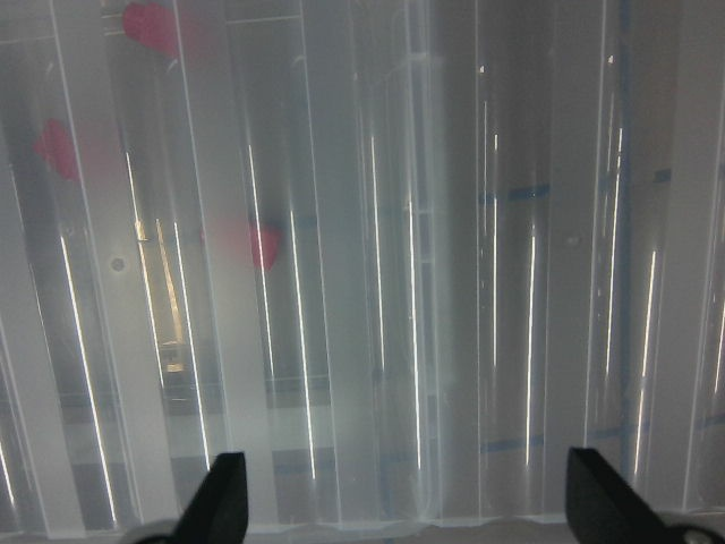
In camera coordinates, the point at (598, 372) has a depth of 0.307 meters.
From where the picture was taken, the point at (630, 512) is about 0.111 meters away.
The point at (66, 82) and the point at (611, 98) sit about 0.281 meters from each other.
Straight-line distance, the point at (598, 372) to the point at (677, 358): 0.046 meters.
The distance between the lens and the point at (677, 358) is 0.304 meters.
From the look of it, the point at (66, 82) is 0.267 meters from the camera.
The distance between the camera and the point at (547, 322) comes out to 0.300 meters.
Straight-line distance, the point at (547, 322) to the point at (630, 512): 0.195 meters.
